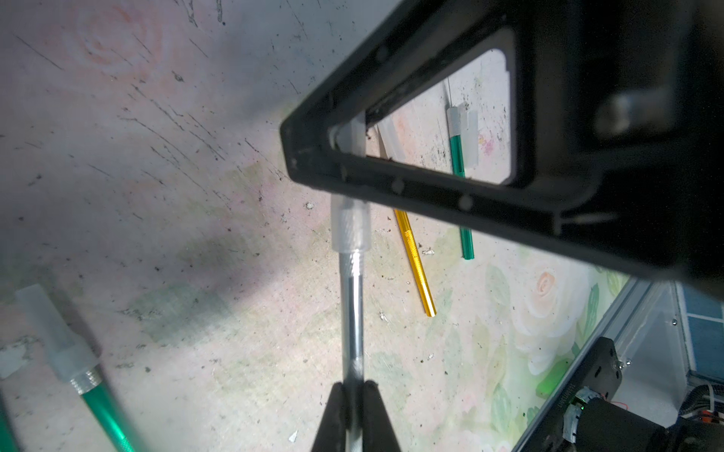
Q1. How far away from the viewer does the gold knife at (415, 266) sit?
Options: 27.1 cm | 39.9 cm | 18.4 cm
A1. 18.4 cm

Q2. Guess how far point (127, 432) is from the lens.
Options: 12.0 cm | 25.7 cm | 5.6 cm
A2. 12.0 cm

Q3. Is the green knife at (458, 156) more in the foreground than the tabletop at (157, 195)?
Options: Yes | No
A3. No

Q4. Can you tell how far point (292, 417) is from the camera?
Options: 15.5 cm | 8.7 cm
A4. 15.5 cm

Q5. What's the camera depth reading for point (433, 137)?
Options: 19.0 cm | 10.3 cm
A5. 19.0 cm

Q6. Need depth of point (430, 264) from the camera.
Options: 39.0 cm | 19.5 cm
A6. 19.5 cm

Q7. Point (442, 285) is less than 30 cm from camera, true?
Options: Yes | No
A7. Yes

